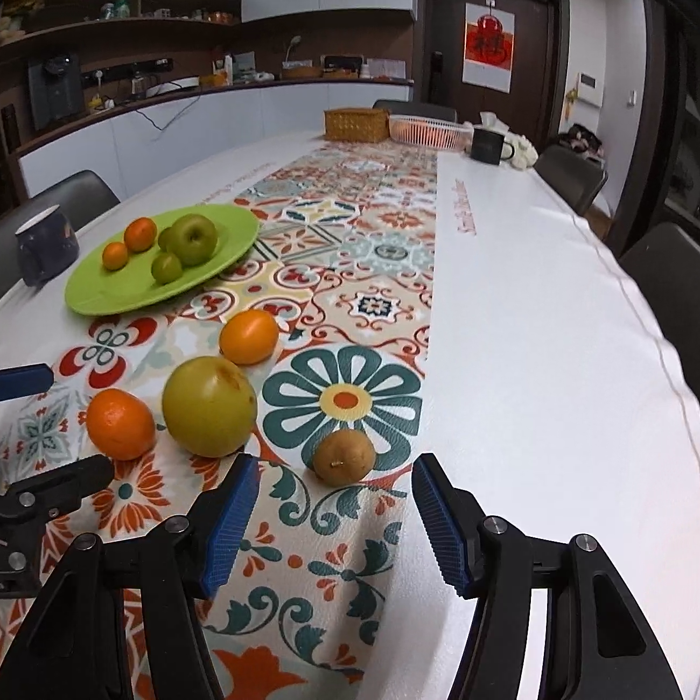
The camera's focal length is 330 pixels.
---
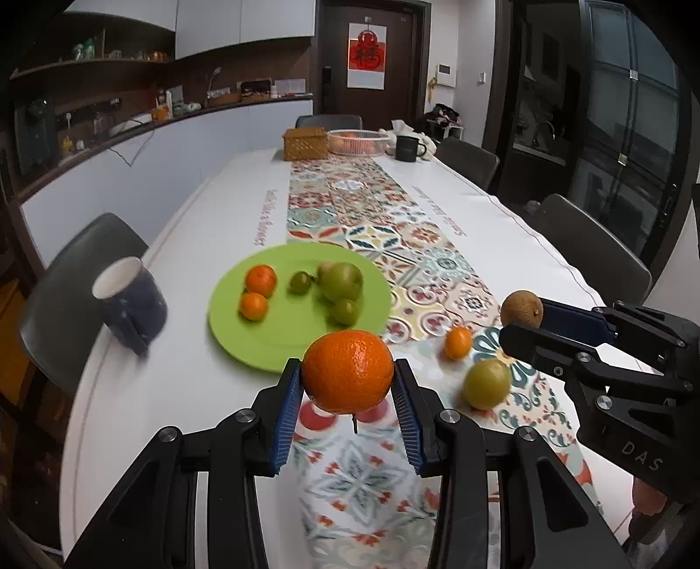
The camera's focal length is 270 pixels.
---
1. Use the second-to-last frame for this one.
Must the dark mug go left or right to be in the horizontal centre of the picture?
left
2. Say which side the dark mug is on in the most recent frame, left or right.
left
